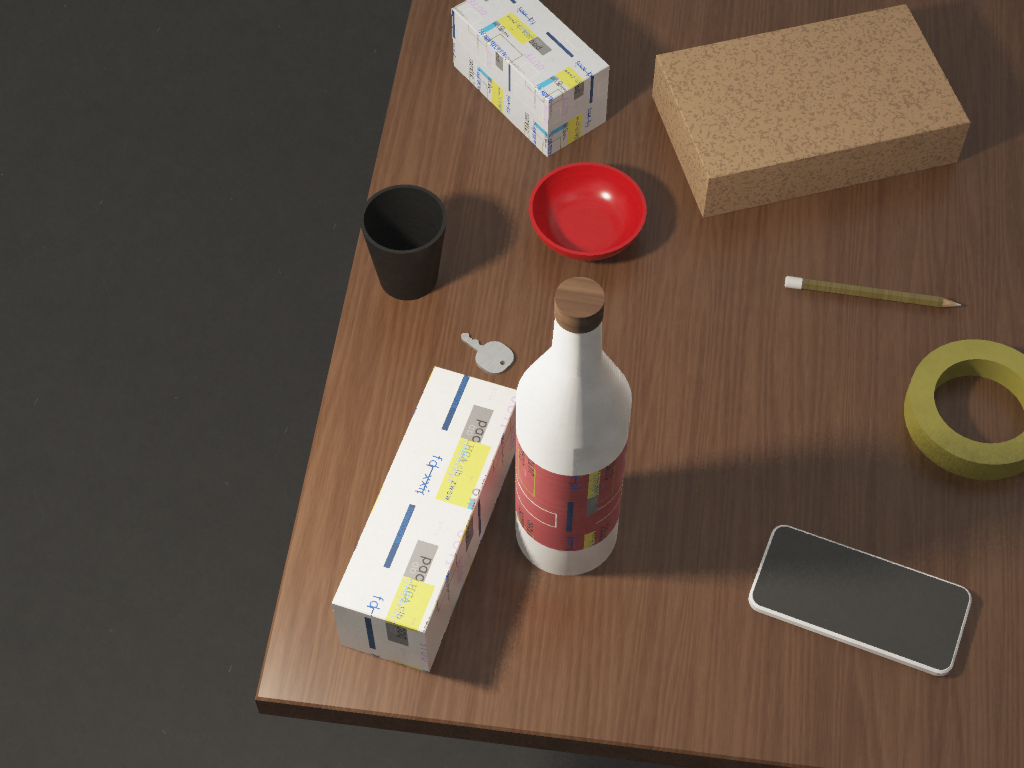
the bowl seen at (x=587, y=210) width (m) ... 0.10
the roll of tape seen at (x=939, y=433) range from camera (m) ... 1.30
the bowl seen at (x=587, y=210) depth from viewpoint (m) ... 1.44
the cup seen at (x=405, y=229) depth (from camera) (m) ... 1.40
